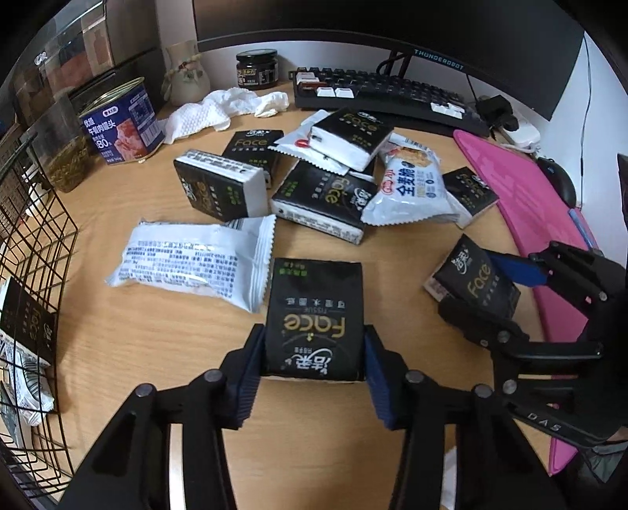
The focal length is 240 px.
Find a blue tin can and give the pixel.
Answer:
(122, 126)

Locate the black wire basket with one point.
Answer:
(28, 283)

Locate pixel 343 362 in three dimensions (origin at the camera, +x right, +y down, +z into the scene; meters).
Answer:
(0.014, 0.042, 0.099)

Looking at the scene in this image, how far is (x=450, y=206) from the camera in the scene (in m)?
0.12

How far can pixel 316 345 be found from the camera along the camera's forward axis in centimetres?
10.3

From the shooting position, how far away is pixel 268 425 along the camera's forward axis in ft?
0.34

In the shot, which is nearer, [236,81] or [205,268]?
[205,268]

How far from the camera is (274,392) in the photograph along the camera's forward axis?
11.2 cm

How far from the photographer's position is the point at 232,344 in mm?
123

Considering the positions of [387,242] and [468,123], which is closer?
[387,242]

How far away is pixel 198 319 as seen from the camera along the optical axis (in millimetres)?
128

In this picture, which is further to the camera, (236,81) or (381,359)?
(236,81)

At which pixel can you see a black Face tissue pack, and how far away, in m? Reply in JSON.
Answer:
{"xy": [314, 322], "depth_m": 0.108}

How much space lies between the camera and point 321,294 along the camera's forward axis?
0.12 metres

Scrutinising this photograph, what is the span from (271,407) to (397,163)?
0.18m

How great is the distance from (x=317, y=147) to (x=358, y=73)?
244 millimetres

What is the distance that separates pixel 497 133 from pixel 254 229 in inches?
19.40

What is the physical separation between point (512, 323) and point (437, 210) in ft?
0.25

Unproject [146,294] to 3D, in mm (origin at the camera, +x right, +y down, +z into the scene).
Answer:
(-110, 18, 133)

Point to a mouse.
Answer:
[557, 184]

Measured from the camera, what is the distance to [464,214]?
6.37 inches
